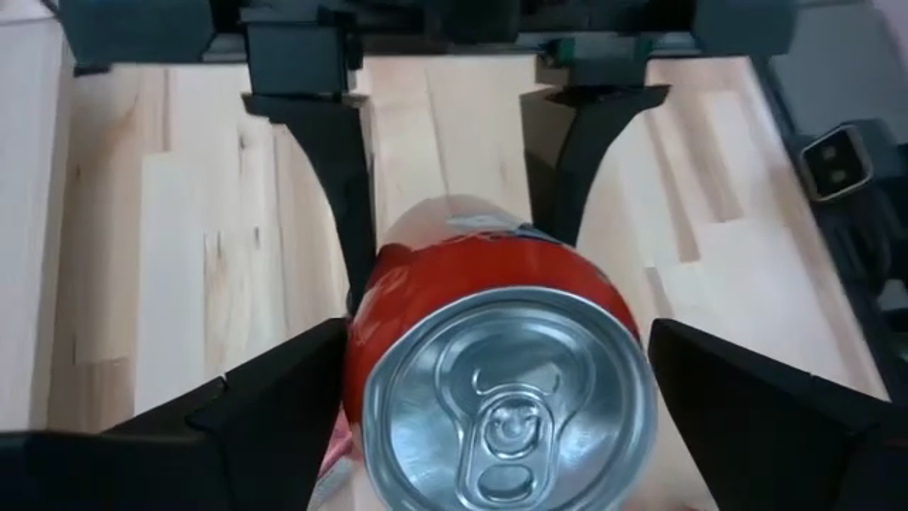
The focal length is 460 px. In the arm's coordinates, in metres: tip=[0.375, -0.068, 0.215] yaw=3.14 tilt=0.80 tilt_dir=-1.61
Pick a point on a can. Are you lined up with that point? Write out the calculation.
Can: pixel (500, 388)
Where the gripper would land if lowered vertically: (500, 339)
Gap right in the picture ≈ -0.004 m
Gap up in the picture ≈ -0.016 m
Picture right, in the arm's axes = (cos(yaw), sin(yaw)) = (cos(3.14), sin(3.14)) = (-1.000, 0.002)
Picture up, in the arm's axes = (-sin(yaw), cos(yaw)) = (-0.002, -1.000)
Move = gap right * picture right + gap up * picture up = -0.004 * (-1.000, 0.002) + (-0.016) * (-0.002, -1.000) = (0.004, 0.016) m
Goal = tip + move = (0.375, -0.068) + (0.004, 0.016) = (0.379, -0.052) m
Distance to move = sqrt(0.004^2 + 0.016^2) = 0.016 m
Lined up (within 0.02 m)? 0.016 < 0.02, so yes
